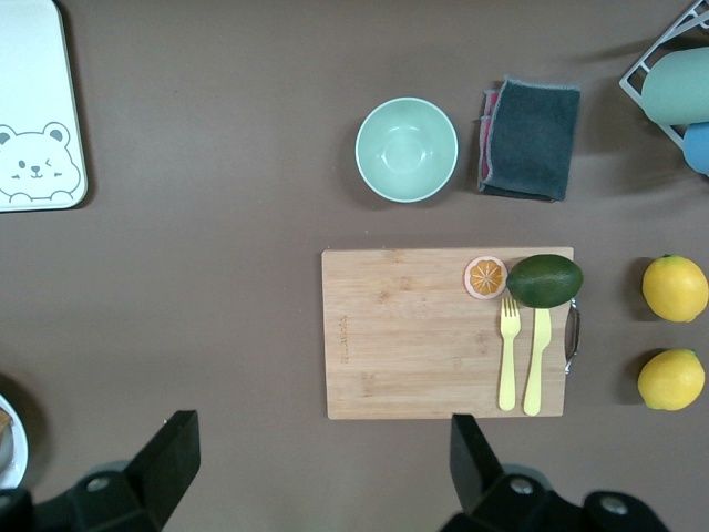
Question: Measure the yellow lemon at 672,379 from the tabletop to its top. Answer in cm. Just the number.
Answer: 5.8

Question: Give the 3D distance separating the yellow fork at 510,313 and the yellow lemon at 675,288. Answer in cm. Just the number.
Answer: 19.9

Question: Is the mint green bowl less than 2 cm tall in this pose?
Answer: no

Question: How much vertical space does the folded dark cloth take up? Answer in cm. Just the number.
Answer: 4.2

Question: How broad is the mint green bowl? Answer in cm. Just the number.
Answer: 11.9

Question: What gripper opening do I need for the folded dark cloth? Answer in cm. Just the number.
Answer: 11.4

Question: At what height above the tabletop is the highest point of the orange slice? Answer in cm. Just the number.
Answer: 1.9

